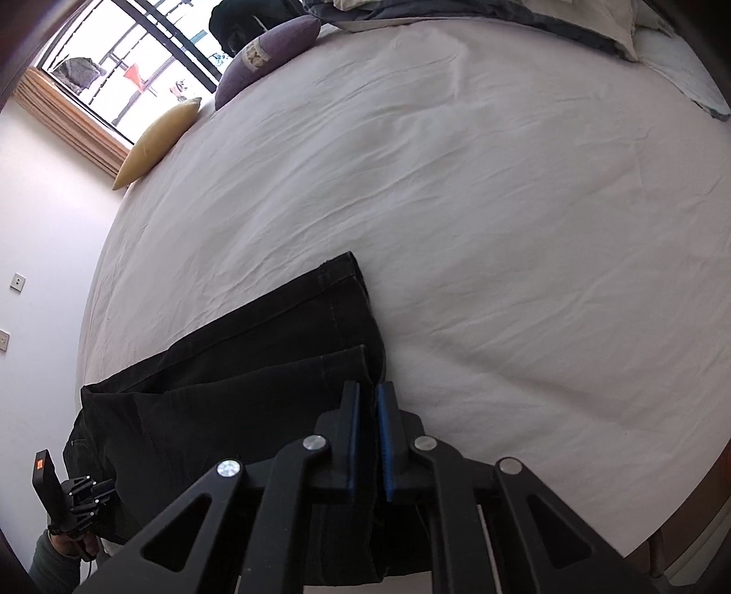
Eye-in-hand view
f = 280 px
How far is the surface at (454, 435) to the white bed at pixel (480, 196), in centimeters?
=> 13.9 cm
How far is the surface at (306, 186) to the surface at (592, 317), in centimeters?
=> 22.9 cm
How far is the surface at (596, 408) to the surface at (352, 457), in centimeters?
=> 11.5 cm
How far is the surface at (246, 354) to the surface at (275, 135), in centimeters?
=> 28.9 cm
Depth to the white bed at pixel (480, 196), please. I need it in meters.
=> 0.153 m
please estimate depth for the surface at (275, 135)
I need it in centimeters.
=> 29.2 cm
